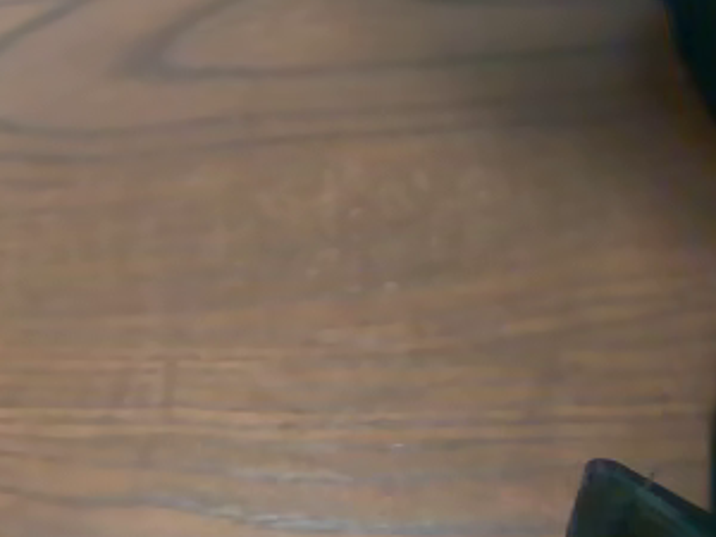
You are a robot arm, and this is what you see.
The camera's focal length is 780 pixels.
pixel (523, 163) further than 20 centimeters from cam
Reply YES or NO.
YES
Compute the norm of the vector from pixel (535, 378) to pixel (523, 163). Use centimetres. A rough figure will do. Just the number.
8
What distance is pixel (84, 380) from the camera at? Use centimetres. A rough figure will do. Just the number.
31
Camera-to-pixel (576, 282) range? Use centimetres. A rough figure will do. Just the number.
29
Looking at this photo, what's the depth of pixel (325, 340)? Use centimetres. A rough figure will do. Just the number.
30
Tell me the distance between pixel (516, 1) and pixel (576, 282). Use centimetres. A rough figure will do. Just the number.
11
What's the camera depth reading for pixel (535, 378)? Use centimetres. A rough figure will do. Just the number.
28
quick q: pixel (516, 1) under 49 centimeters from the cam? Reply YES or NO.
YES
